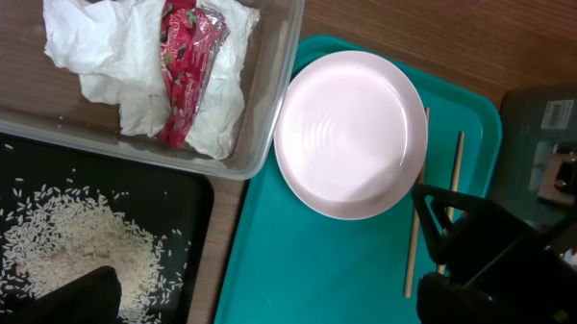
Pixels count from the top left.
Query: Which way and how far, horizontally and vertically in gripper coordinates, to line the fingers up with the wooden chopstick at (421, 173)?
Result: right by 19.0 centimetres, down by 9.9 centimetres
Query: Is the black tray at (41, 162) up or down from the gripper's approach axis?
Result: down
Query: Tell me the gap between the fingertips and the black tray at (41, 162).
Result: 29.7 centimetres
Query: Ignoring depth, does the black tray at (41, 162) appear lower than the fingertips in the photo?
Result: no
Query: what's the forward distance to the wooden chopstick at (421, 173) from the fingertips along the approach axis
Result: 28.0 centimetres
